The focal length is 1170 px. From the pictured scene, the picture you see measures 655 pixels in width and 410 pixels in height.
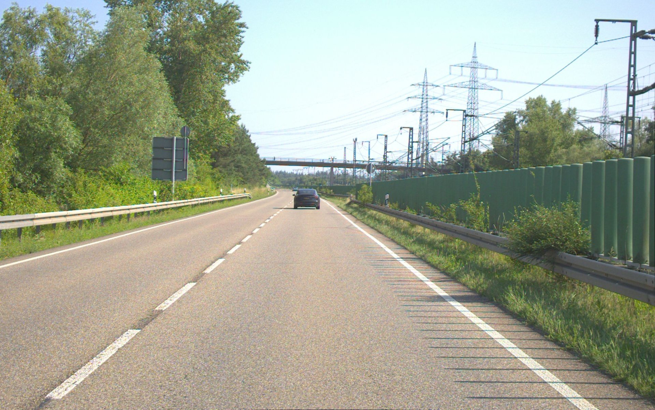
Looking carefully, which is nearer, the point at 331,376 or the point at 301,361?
the point at 331,376

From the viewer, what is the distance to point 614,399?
8555 mm

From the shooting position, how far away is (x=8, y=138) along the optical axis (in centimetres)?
3397

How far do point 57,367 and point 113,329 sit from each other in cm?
248

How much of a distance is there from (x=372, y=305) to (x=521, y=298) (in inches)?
75.3

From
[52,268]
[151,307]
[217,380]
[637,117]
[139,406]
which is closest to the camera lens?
[139,406]

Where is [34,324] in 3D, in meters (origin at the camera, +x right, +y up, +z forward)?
(-3.12, -1.31, 12.54)

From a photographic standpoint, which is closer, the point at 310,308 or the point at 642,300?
the point at 642,300

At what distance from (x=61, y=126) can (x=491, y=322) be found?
49.0m

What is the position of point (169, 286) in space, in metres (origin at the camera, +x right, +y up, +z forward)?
(-2.31, -1.26, 17.32)

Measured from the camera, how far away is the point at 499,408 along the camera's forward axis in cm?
818

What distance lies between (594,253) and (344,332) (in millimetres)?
4797

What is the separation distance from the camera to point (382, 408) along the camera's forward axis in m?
8.12

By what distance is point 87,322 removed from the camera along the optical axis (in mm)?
12764

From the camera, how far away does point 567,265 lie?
15.9 metres

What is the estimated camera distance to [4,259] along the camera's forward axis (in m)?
22.9

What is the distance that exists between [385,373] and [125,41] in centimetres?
5703

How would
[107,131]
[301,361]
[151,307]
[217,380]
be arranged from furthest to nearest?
[107,131], [151,307], [301,361], [217,380]

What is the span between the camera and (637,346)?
10429 mm

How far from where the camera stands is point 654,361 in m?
9.75

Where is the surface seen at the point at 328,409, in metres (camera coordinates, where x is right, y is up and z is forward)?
(0.02, -1.41, 8.00)

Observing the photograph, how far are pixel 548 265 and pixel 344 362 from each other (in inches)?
296

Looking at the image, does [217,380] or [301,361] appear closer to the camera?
[217,380]
